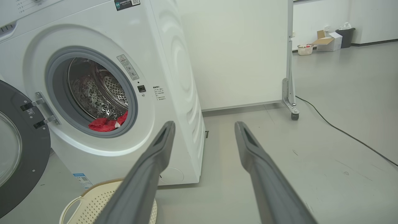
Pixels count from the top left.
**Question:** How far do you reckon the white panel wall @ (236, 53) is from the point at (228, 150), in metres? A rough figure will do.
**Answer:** approximately 0.57 m

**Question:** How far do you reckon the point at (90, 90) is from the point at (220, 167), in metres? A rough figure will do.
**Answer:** approximately 0.65 m

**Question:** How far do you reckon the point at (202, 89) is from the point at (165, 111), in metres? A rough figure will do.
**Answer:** approximately 0.59 m

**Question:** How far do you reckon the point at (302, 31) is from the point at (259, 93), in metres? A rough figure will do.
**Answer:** approximately 2.26 m

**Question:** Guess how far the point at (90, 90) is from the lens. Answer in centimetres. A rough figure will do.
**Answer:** approximately 61 cm

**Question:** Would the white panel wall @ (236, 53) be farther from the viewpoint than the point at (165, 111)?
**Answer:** yes

